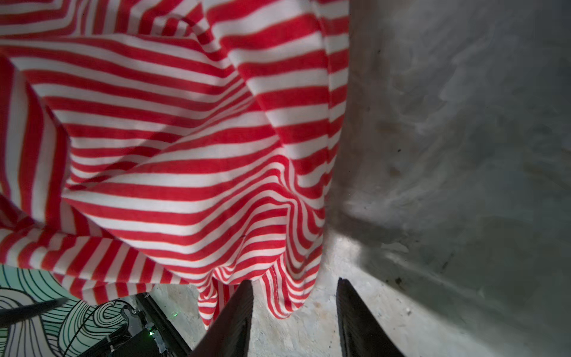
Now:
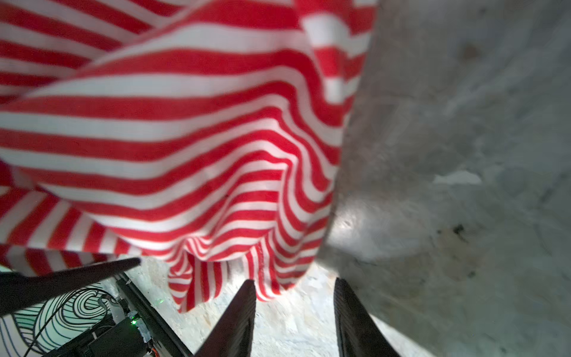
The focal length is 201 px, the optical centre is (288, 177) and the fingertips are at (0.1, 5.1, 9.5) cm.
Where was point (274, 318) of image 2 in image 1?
[275, 336]
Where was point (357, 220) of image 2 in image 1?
[333, 265]
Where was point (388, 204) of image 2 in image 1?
[353, 257]
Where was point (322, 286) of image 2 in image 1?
[311, 313]
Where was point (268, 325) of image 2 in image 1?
[270, 343]
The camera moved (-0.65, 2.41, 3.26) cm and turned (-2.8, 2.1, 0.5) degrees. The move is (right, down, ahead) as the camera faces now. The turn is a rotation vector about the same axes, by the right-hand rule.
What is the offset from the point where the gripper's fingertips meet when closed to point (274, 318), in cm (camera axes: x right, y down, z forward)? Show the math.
Match in image 1: (275, 336)
Lens distortion: small
Without the rotation = (275, 336) rotated by (2.8, -2.1, -0.5) degrees = (269, 321)
Disparity in x = 269 - 274 = -5 px, too small to triangulate
Depth ~ 13.2 cm
Right of the camera ~ -0.9 cm
Down from the camera ~ 8.7 cm
From the fingertips = (right, down, depth) - fingertips = (-0.9, 8.7, 13.2) - (0.1, 5.1, 9.5) = (-1.0, 3.6, 3.7) cm
Between the fingers? no
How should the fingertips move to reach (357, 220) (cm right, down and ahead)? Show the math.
Match in image 1: (333, 265)
Lens distortion: small, but non-square pixels can throw off triangulation
Depth ~ 8.4 cm
Right of the camera = (x - centre x) * depth / focal length = (357 - 288) * 8.4 / 201 = 2.9 cm
Down from the camera = (y - centre y) * depth / focal length = (220 - 177) * 8.4 / 201 = 1.8 cm
From the fingertips = (right, down, depth) - fingertips = (2.9, 1.8, 8.4) - (0.1, 5.1, 9.5) = (2.8, -3.3, -1.1) cm
Between the fingers? no
